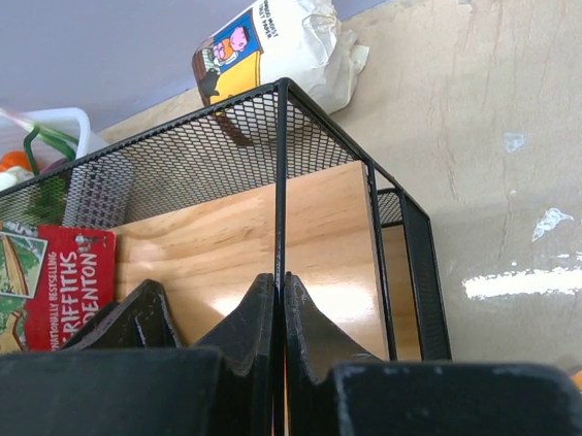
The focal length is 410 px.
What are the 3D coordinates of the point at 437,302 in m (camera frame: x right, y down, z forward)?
(0.113, 0.066, 0.313)

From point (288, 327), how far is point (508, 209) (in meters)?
0.292

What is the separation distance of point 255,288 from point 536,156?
293 mm

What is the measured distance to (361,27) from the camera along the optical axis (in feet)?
1.392

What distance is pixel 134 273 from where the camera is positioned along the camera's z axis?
0.280 meters

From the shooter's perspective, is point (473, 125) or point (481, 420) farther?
point (473, 125)

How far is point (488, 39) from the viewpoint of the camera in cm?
35.9

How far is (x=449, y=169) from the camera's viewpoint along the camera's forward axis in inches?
13.94

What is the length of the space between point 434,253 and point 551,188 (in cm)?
9.9

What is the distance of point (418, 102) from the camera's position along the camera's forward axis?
0.379 meters

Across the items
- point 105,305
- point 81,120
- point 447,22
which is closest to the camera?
point 105,305

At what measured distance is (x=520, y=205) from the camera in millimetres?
321

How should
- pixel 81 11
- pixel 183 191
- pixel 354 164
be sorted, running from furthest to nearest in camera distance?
pixel 81 11, pixel 183 191, pixel 354 164

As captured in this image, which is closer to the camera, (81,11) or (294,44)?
(294,44)

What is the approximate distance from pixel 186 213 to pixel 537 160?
272 millimetres

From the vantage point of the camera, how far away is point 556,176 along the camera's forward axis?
12.33 inches

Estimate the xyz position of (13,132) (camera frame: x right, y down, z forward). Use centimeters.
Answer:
(-40.2, -12.4, 58.1)

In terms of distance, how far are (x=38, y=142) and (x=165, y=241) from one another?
1.263 ft

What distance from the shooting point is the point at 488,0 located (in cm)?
36.5

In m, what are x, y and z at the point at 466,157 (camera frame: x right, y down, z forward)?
(0.150, -0.052, 0.349)

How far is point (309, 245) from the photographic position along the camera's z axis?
0.215 meters

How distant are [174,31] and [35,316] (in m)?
0.331
